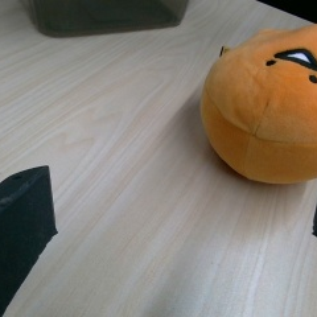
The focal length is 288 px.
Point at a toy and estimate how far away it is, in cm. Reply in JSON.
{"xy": [293, 99], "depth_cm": 16.4}
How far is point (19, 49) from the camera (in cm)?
29.5
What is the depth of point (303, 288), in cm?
18.4
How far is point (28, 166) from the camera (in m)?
0.207
